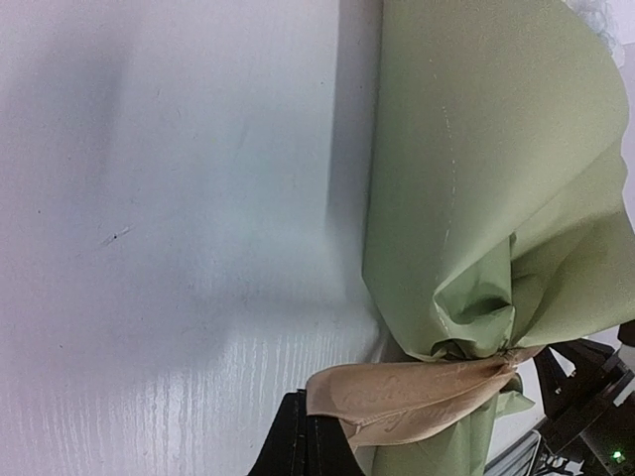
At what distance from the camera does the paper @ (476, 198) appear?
10.8 centimeters.
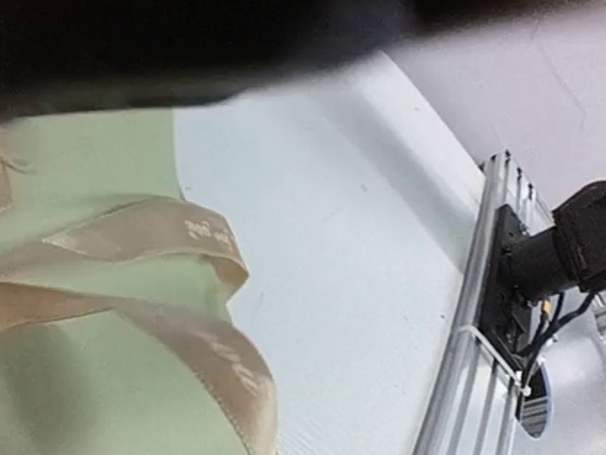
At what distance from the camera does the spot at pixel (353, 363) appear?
30.0 centimeters.
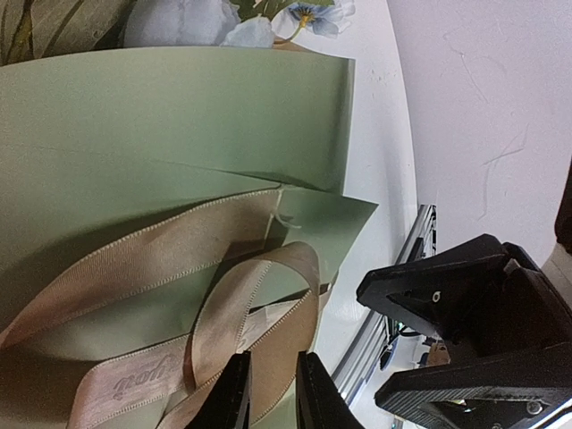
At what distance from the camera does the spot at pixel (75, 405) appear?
6.5 centimeters.
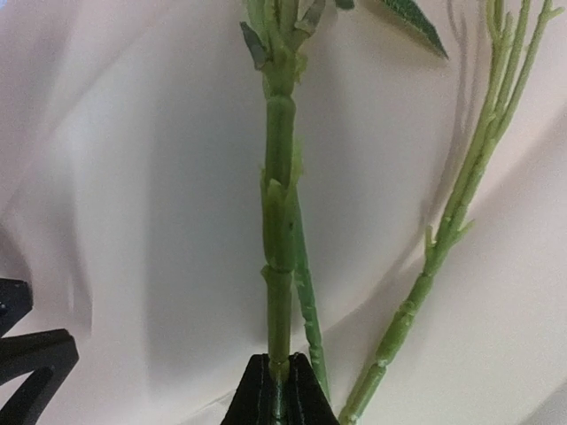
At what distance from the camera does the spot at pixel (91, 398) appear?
11.6 centimeters.
